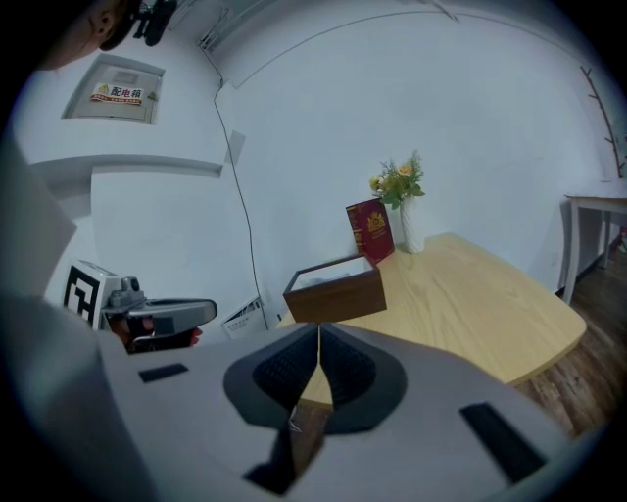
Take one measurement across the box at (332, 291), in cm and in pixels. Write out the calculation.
Real size ~ 19.9 cm
Endpoints: (287, 303), (382, 279)
Apparent size = sqrt((382 - 287)**2 + (303 - 279)**2) = 98 px
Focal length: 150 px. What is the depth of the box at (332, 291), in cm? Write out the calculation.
Distance from the camera = focal length * real size / apparent size = 150 * 19.9 / 98 = 30.5 cm
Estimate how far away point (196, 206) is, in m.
0.608
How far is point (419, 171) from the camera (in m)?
0.386
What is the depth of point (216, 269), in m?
0.656
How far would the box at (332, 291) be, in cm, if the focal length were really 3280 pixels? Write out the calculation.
Distance from the camera = focal length * real size / apparent size = 3280 * 19.9 / 98 = 666.0 cm
